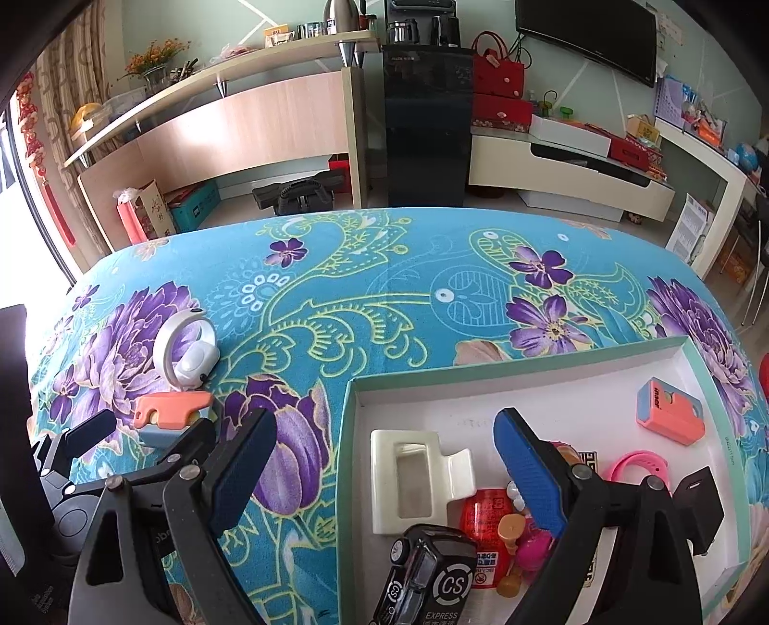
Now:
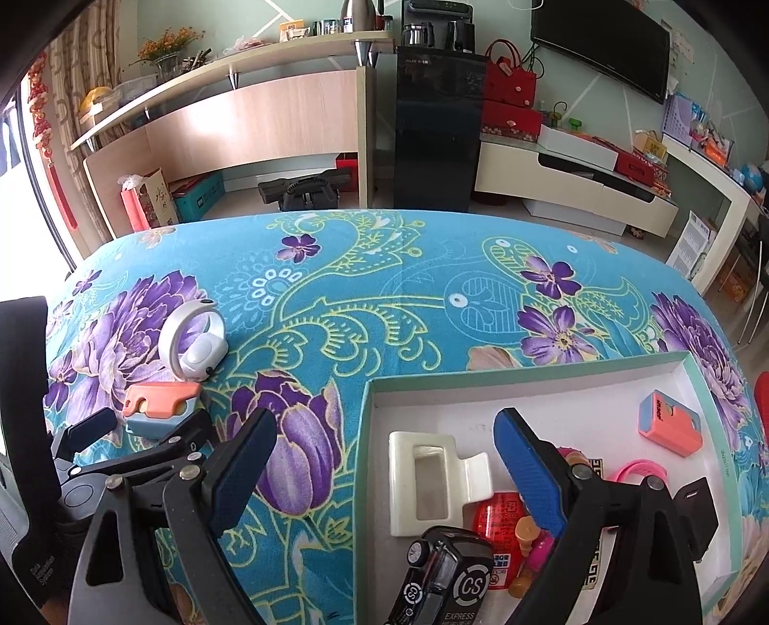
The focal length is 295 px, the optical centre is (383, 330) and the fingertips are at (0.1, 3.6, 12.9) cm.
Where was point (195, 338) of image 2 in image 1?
[188, 347]
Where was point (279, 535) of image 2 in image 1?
[271, 535]
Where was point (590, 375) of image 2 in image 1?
[584, 365]
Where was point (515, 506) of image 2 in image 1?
[502, 502]
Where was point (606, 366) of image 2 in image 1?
[601, 355]
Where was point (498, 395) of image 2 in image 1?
[486, 389]
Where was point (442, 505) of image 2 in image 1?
[427, 502]
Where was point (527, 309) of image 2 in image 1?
[516, 300]
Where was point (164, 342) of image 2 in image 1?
[158, 351]
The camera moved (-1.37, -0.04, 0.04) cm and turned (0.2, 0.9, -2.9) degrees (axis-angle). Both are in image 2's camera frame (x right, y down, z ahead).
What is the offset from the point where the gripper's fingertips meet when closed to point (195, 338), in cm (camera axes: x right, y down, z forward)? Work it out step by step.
Match in image 1: (188, 347)
Lens distortion: too large to triangulate
Estimated depth: about 21.0 cm
Right of the camera: about -15.6 cm
Down from the camera: about 0.7 cm
From the fingertips = (right, down, depth) - fingertips = (-15.6, 0.7, 21.0) - (0.1, 3.6, 12.9) = (-15.7, -2.9, 8.1) cm
Between the fingers? no
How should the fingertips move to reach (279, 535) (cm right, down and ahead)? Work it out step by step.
Match in image 1: (271, 535)
Lens distortion: too large to triangulate
Estimated depth: about 12.5 cm
Right of the camera: about -5.7 cm
Down from the camera: about 11.2 cm
From the fingertips = (right, down, depth) - fingertips = (-5.7, 11.2, 12.5) - (0.1, 3.6, 12.9) = (-5.8, 7.6, -0.4) cm
Between the fingers? no
